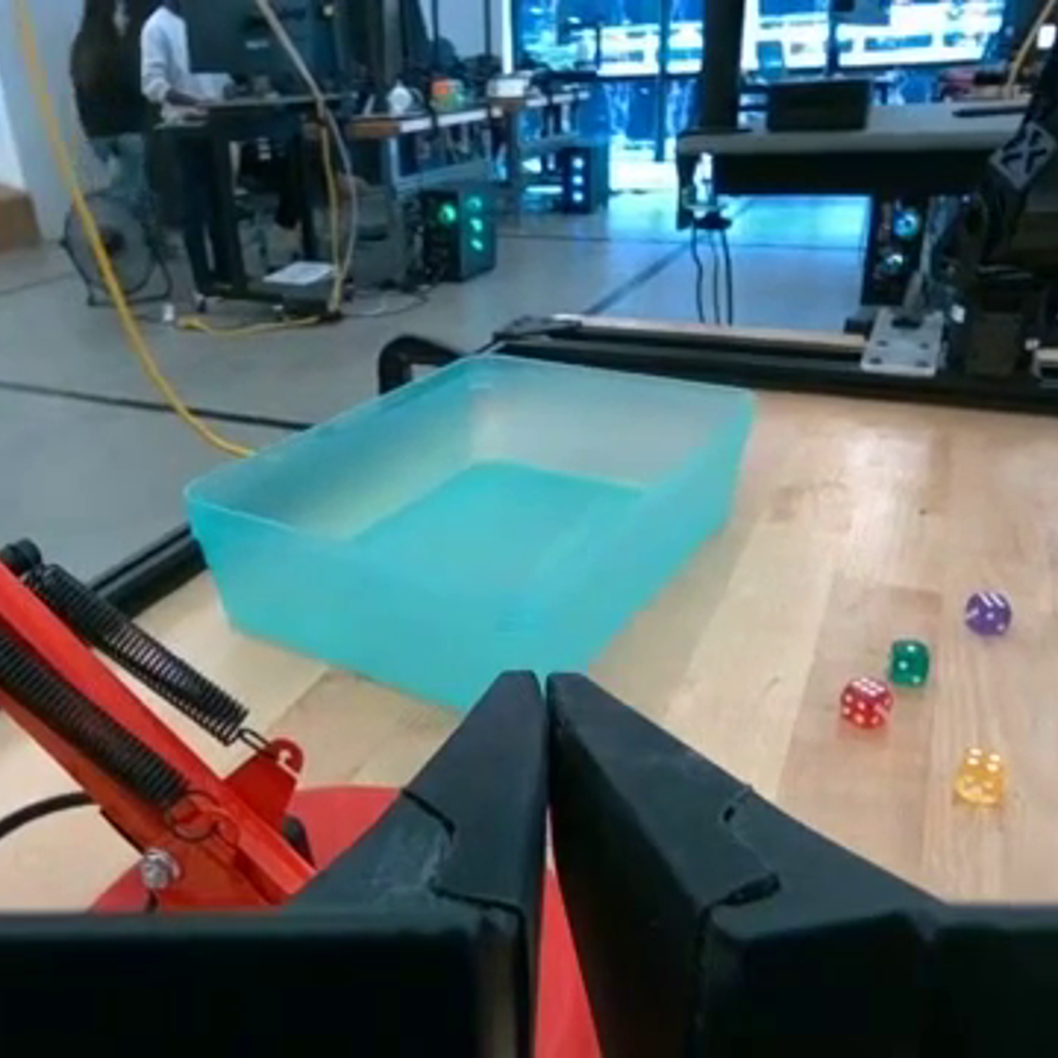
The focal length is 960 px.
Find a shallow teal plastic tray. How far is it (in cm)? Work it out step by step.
Location: (442, 542)
Edges: (253, 634), (753, 412)
Span in the image = sqrt((753 - 253)^2 + (634 - 412)^2) = 547 px
True span ≈ 27.0 cm
Distance = focal length * true span / span in the image = 960 * 27.0 / 547 = 47.4 cm
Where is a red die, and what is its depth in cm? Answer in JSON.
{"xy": [868, 695], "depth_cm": 35.6}
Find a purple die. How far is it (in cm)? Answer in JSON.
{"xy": [991, 615], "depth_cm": 40.7}
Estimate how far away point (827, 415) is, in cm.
65.1
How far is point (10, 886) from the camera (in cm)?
30.7
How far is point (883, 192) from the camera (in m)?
1.020
